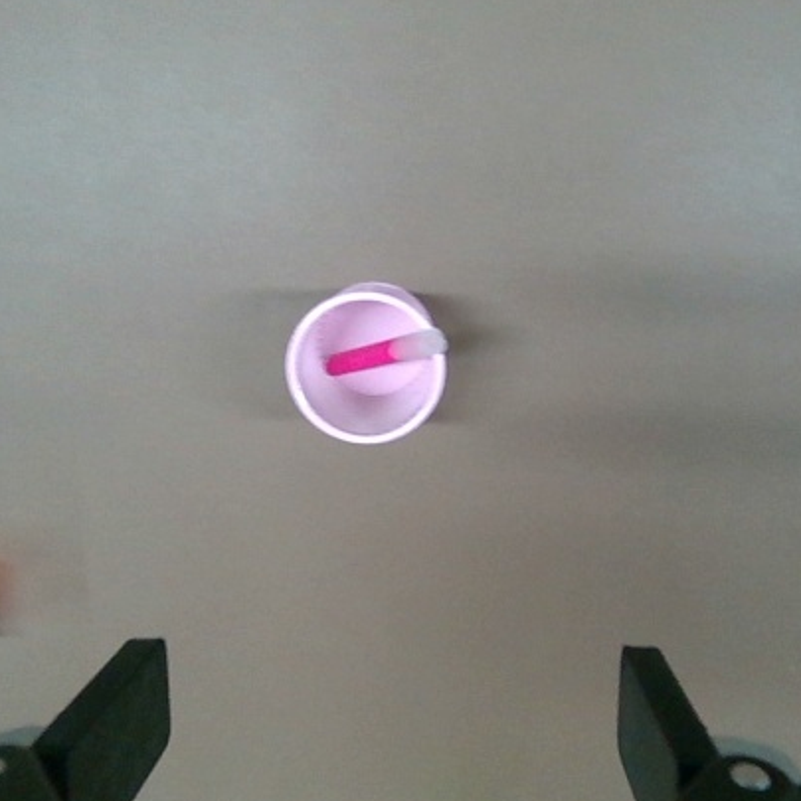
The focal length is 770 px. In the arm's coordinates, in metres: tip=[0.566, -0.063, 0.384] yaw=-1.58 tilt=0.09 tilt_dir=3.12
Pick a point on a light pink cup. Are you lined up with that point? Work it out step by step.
Light pink cup: pixel (378, 406)
Going straight down, the gripper lands at: (425, 415)
Gap right in the picture ≈ -0.033 m
Gap up in the picture ≈ -0.006 m
Picture right, in the arm's axes = (cos(yaw), sin(yaw)) = (cos(-1.58), sin(-1.58)) = (-0.009, -1.000)
Picture up, in the arm's axes = (-sin(yaw), cos(yaw)) = (1.000, -0.009)
Move = gap right × picture right + gap up × picture up = -0.033 × (-0.009, -1.000) + (-0.006) × (1.000, -0.009) = (-0.006, 0.033) m
Target = tip + move = (0.566, -0.063) + (-0.006, 0.033) = (0.560, -0.030) m
Distance to move = √((-0.006)² + 0.033²) = 0.034 m
Lined up (within 0.02 m)? 0.034 ≥ 0.02, so no
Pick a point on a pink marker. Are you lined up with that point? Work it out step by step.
Pink marker: pixel (418, 347)
Going straight down, the gripper lands at: (425, 415)
Gap right in the picture ≈ -0.003 m
Gap up in the picture ≈ 0.042 m
Picture right, in the arm's axes = (cos(yaw), sin(yaw)) = (cos(-1.58), sin(-1.58)) = (-0.009, -1.000)
Picture up, in the arm's axes = (-sin(yaw), cos(yaw)) = (1.000, -0.009)
Move = gap right × picture right + gap up × picture up = -0.003 × (-0.009, -1.000) + 0.042 × (1.000, -0.009) = (0.042, 0.003) m
Target = tip + move = (0.566, -0.063) + (0.042, 0.003) = (0.608, -0.060) m
Distance to move = √(0.042² + 0.003²) = 0.042 m
Lined up (within 0.02 m)? 0.042 ≥ 0.02, so no
